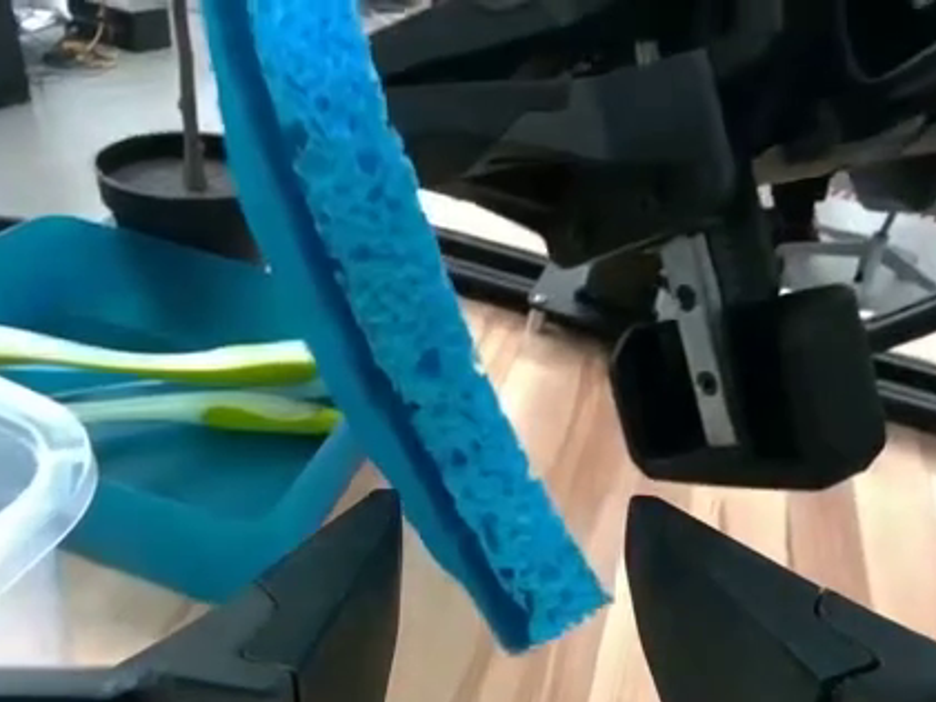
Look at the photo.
Which way, left or right, should the robot turn its wrist to bring the teal bin seen at x=214, y=540 to the middle of the picture?
=> left
Would pulling the teal bin seen at x=214, y=540 to the left bring it closer to the centre of the photo?
=> no
